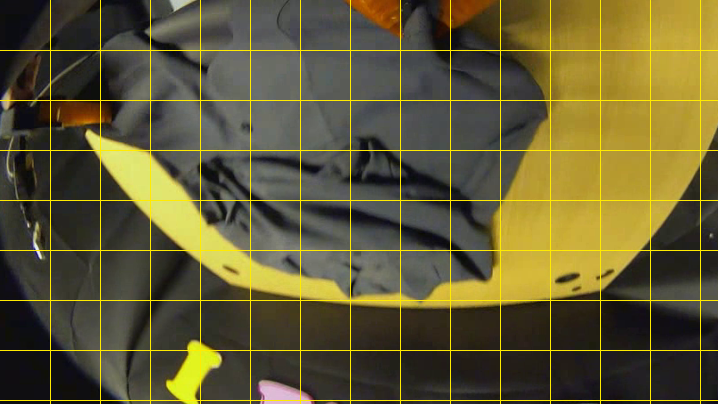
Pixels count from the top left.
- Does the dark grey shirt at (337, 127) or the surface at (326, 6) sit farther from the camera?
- The dark grey shirt at (337, 127).
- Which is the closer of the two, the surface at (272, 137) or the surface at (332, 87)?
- The surface at (332, 87).
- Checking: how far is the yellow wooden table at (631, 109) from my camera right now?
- Approx. 16.5 cm.
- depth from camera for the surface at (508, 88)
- Approx. 18.1 cm.
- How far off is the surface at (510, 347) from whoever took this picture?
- Approx. 47.8 cm.
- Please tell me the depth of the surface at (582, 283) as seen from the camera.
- Approx. 47.6 cm.
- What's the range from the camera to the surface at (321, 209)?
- Approx. 31.6 cm.
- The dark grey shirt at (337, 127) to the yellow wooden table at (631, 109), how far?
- Approx. 29.7 cm.
